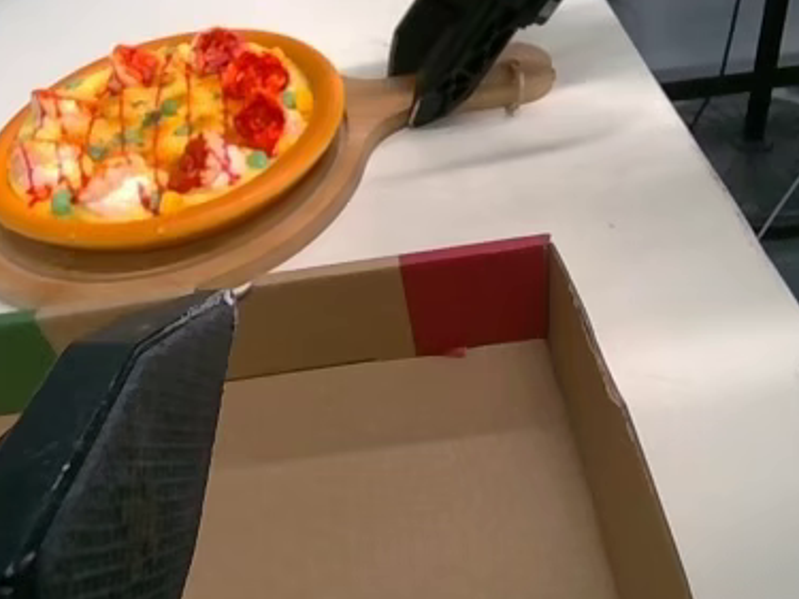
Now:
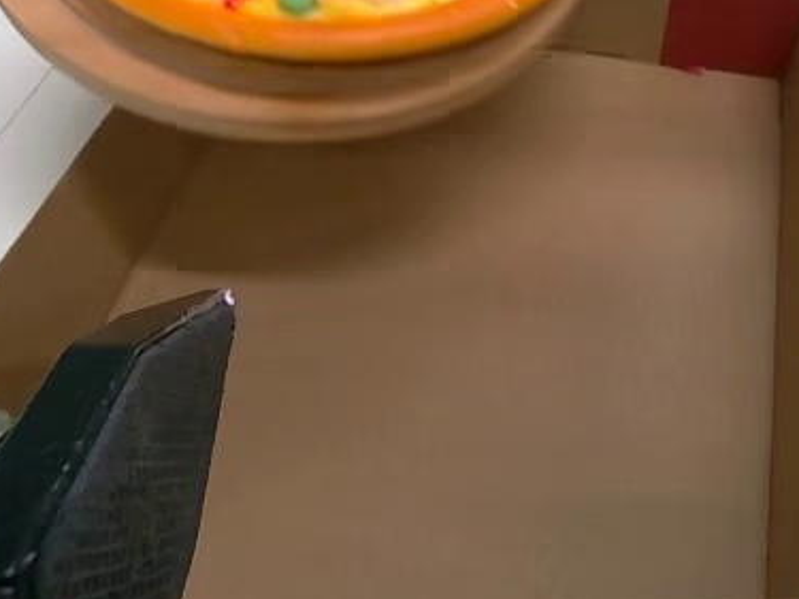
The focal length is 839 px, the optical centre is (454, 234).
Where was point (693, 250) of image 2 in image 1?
[514, 573]
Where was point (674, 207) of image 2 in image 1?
[479, 525]
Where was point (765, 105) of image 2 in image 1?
[538, 365]
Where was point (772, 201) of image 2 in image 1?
[574, 481]
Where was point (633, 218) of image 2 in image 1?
[441, 555]
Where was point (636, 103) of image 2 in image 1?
[406, 408]
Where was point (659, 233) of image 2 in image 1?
[473, 564]
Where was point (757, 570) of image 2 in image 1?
out of view
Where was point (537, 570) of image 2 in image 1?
out of view
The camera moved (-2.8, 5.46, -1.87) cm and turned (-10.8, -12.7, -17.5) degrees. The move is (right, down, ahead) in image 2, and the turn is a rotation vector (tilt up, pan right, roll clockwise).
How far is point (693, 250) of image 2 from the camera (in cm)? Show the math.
Same point in image 1: (514, 573)
Lens distortion: small
Corrected for the turn = (514, 573) rotated by (10.8, 12.7, 17.5) degrees = (615, 438)
Shift in y = 438 − 250 = 188 px
Pixels from centre = 438 − 234 = 204 px
Depth = (focal length × move down − pixels from centre × move ahead) / shift = (839 × 5.46 − 204 × (-1.87)) / 188 = (4580.94 − (-381.48)) / 188 = 4962.42 / 188 = 26.4 cm
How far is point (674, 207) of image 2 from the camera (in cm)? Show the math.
Same point in image 1: (479, 525)
Lens distortion: small
Corrected for the turn = (479, 525) rotated by (10.8, 12.7, 17.5) degrees = (597, 385)
Shift in y = 385 − 207 = 178 px
Pixels from centre = 385 − 234 = 151 px
Depth = (focal length × move down − pixels from centre × move ahead) / shift = (839 × 5.46 − 151 × (-1.87)) / 178 = (4580.94 − (-282.37)) / 178 = 4863.31 / 178 = 27.3 cm
